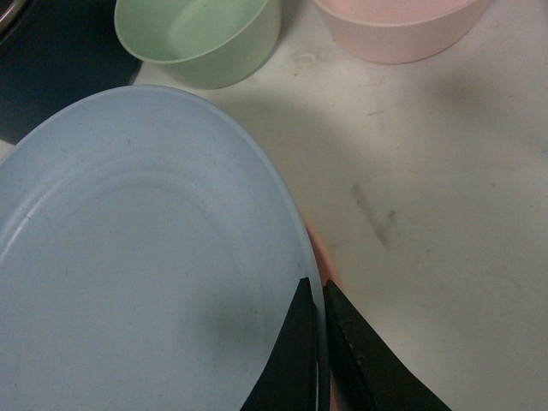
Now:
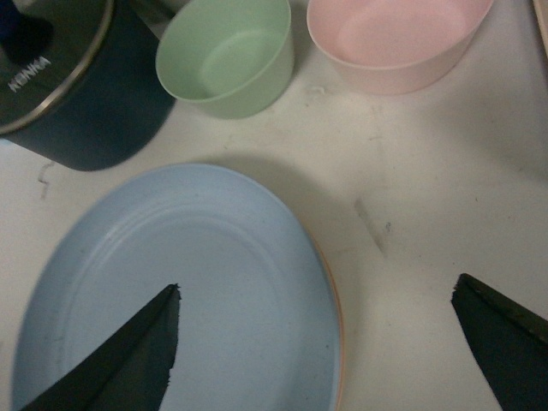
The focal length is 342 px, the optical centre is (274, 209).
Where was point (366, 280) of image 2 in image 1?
[366, 278]
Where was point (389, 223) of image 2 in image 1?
[392, 211]
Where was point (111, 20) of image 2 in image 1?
out of view
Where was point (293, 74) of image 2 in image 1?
[279, 37]
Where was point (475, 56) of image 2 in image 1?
[491, 21]
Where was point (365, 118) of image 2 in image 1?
[363, 90]
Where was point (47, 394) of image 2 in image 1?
on the gripper
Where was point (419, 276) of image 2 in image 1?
[428, 275]
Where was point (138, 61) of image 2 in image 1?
[91, 12]
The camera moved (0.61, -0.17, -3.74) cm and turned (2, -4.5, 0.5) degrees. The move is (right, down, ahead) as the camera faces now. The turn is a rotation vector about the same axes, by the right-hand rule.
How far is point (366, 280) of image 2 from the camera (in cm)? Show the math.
In image 1: (366, 278)
Lens distortion: small
Without the rotation = (366, 278) rotated by (-2, 4.5, -0.5) degrees = (397, 291)
Parallax in x = 397 - 366 = 31 px
Pixels from centre = 397 - 274 = 123 px
Depth = (focal length * move right - pixels from centre * move ahead) / parallax = (342 * 0.61 - 123 * (-3.74)) / 31 = (208.62 - (-460.02)) / 31 = 668.64 / 31 = 21.6 cm
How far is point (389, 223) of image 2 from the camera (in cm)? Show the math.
In image 1: (392, 211)
Lens distortion: small
Without the rotation = (392, 211) rotated by (-2, 4.5, -0.5) degrees = (423, 222)
Parallax in x = 423 - 389 = 34 px
Pixels from centre = 423 - 274 = 149 px
Depth = (focal length * move right - pixels from centre * move ahead) / parallax = (342 * 0.61 - 149 * (-3.74)) / 34 = (208.62 - (-557.26)) / 34 = 765.88 / 34 = 22.5 cm
